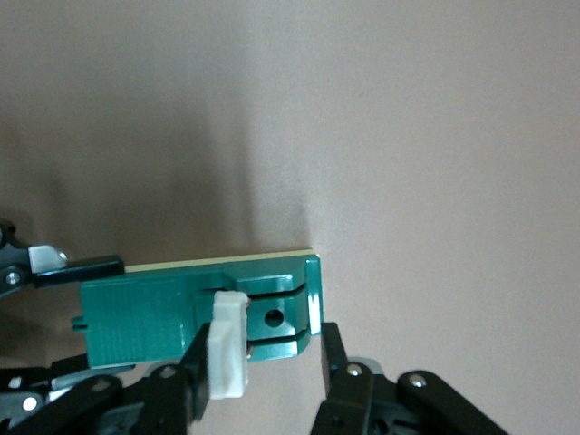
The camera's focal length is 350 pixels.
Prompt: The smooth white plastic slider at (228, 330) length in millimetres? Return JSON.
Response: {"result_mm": 41}

